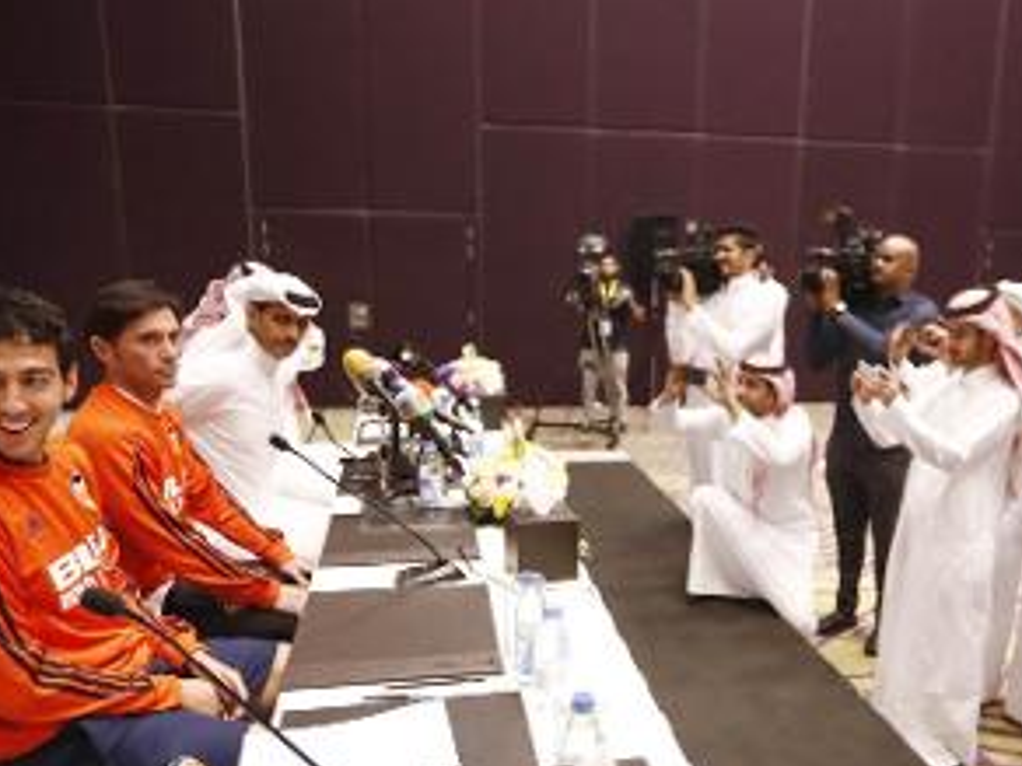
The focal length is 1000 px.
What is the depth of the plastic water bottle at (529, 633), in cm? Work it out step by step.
Edges: (529, 572), (521, 681)
Physical size ≈ 24.2 cm
Size in the image = √((529 − 521)² + (681 − 572)²) = 109 px
Distance from the camera = focal length × physical size ÷ size in the image = 1000 × 24.2 ÷ 109 = 222.0 cm
